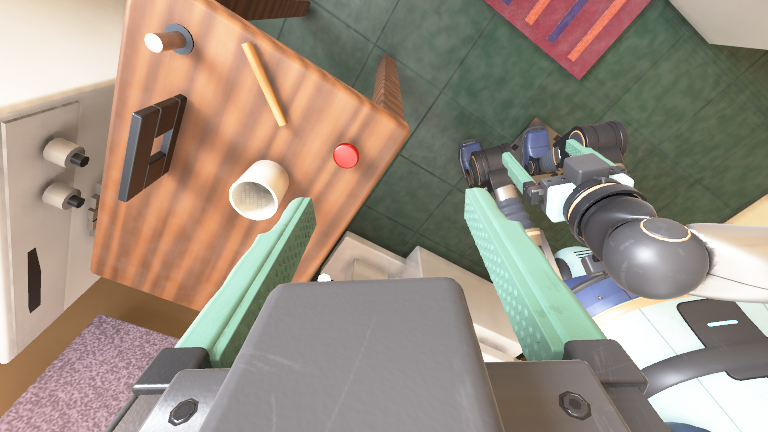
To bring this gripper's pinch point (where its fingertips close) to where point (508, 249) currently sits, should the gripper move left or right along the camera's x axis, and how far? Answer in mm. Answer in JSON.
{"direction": "right", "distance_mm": 42}

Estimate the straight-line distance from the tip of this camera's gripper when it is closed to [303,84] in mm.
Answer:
345

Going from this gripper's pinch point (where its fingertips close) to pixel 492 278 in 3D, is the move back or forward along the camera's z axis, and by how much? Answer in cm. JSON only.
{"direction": "back", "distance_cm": 5.0}

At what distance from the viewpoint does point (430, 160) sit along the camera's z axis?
1.36 m

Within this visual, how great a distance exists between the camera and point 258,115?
1.523 ft

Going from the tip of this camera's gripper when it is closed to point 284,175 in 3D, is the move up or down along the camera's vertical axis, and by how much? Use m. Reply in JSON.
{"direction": "up", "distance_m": 0.060}

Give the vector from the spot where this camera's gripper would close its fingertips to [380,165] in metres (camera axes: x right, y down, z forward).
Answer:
(-0.008, -0.077, 0.338)

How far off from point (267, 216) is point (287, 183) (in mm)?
67

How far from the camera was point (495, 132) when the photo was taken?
1286 millimetres

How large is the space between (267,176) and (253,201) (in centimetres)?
6.6

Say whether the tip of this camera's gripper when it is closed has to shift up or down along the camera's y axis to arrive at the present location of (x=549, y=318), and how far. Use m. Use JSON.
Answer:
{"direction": "down", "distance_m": 0.032}

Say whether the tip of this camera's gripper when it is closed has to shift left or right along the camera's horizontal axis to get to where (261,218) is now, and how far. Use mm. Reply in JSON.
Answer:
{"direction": "left", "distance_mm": 188}

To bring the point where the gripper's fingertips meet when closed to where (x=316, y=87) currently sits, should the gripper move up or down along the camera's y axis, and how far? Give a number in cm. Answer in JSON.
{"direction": "up", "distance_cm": 17.6}

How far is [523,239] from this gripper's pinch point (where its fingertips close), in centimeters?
7.4

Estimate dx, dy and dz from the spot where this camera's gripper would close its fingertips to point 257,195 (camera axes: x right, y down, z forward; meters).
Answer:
(-0.211, -0.029, 0.347)

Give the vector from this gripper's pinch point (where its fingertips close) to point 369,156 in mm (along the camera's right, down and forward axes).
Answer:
(-26, -90, 329)

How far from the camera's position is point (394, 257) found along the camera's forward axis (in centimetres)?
161.0

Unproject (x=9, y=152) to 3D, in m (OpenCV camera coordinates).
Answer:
(-0.565, -0.096, 0.473)

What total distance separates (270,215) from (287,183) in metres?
0.07

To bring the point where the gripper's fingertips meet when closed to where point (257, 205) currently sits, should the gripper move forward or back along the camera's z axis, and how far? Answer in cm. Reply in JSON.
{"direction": "forward", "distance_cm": 33.0}
